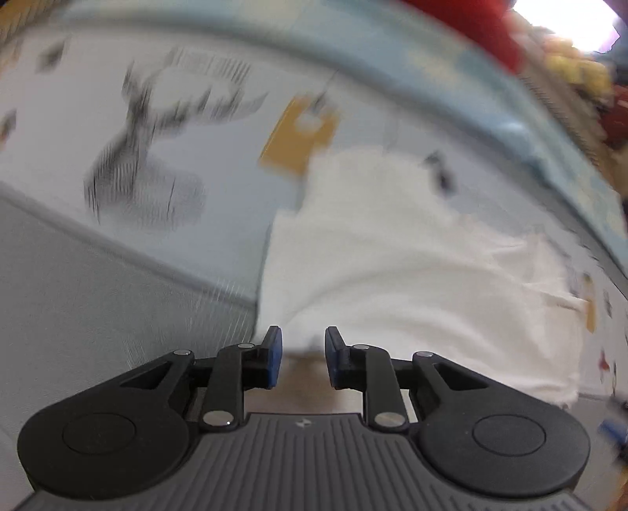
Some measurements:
Order the white garment at (x=412, y=256) and the spot at (x=305, y=99) by distance to the camera: which is closest?
white garment at (x=412, y=256)

What is the distance between the camera and the spot at (x=265, y=201) (metres)?
0.248

How far would I have to move to get from the spot at (x=295, y=342) to the white garment at (x=412, y=256) in a straight line (metres)?
0.132

Could you tell me how far apart the spot at (x=265, y=201) and the spot at (x=229, y=389) really are (metres)?
0.196

